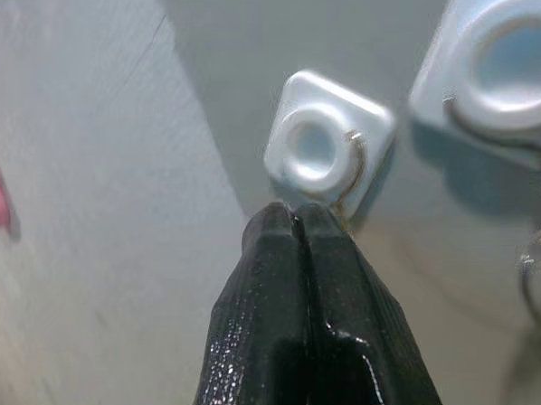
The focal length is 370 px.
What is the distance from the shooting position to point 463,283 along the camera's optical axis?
0.327ft

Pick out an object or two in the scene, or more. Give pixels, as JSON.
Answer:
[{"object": "thin ring", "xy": [355, 160]}]

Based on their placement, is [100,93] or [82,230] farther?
[82,230]

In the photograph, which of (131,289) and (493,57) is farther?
(131,289)

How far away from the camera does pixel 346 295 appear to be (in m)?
0.063

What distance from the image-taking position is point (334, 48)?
0.105 meters

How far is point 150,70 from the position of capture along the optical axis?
179mm

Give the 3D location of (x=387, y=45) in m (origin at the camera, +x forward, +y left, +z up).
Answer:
(0.093, -0.030, 0.040)

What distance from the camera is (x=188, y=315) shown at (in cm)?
21.6

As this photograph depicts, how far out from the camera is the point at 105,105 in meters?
0.219

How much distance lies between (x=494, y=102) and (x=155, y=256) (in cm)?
19.7

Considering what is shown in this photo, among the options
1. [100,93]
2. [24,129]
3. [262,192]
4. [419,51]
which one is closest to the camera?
[419,51]

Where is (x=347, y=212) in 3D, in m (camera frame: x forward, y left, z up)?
(0.116, -0.024, -0.003)

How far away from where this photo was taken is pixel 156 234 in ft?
0.714

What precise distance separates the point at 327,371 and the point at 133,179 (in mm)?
188

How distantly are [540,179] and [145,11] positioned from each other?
0.169 metres

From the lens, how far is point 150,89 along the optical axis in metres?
0.183

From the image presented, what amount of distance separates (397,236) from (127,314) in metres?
0.243
